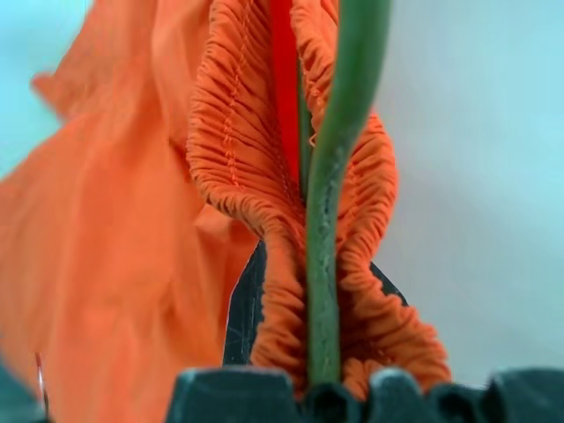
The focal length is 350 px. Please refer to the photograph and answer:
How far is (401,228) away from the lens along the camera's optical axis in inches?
7.09

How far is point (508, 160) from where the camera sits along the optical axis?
17.2cm

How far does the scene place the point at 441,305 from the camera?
16.5 centimetres

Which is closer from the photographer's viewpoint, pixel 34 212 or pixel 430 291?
pixel 430 291

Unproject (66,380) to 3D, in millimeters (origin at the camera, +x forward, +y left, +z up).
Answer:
(213, 131, -106)

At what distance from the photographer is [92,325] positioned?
0.698 ft

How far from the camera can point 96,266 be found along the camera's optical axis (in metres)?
0.225

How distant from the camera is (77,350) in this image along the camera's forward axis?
0.697 feet

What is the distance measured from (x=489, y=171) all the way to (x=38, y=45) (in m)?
0.368

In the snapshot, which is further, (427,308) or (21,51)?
(21,51)

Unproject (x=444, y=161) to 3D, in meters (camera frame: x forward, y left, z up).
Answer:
(0.182, -0.088, 0.025)

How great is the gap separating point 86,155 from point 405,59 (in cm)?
21.9

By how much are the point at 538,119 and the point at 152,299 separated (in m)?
0.231

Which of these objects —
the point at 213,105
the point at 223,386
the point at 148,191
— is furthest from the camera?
the point at 148,191

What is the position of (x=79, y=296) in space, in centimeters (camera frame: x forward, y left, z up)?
(22.1, 12.7, -5.6)

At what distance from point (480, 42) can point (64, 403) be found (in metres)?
0.327

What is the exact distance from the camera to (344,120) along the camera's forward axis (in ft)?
0.280

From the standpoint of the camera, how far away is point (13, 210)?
10.08 inches

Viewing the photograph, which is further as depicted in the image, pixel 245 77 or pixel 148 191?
pixel 148 191

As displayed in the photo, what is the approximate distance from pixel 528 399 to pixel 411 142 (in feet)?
0.525

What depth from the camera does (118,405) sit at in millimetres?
190

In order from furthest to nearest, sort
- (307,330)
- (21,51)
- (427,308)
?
(21,51)
(427,308)
(307,330)

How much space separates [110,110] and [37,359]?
0.587 feet
